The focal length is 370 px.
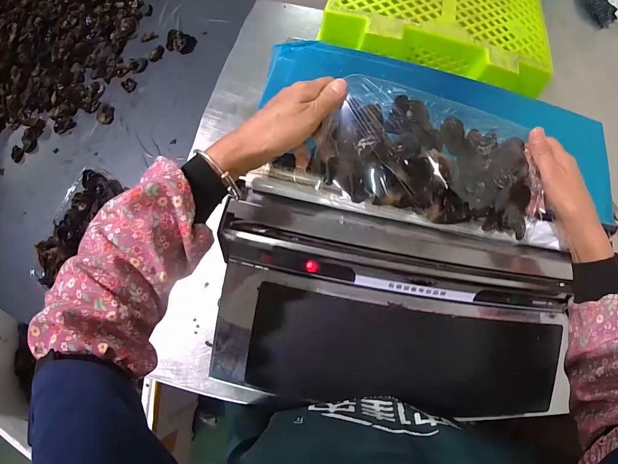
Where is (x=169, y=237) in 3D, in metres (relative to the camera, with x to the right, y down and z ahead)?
(-0.116, 0.006, 0.289)

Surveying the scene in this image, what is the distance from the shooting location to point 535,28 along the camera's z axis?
45.0 centimetres

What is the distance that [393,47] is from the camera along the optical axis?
18.19 inches

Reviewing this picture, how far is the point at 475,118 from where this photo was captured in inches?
13.86

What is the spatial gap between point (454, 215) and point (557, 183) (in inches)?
4.36

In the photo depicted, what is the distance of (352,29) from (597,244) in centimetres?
43.0

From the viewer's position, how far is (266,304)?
0.407 metres

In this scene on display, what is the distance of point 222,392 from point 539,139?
20.58 inches

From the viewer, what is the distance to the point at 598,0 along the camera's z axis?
660 mm

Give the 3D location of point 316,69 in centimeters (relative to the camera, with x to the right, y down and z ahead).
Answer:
(0.4, -20.4, 43.4)

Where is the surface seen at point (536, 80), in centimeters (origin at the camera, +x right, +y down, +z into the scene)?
(34.2, -23.0, 44.7)

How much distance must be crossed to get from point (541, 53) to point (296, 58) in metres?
0.384

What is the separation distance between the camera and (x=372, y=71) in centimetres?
43.2

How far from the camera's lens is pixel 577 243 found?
28.9cm

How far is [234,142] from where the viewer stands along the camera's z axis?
0.990ft

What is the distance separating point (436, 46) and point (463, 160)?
242mm

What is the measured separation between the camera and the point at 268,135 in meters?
0.304

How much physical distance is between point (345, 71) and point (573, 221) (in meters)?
0.324
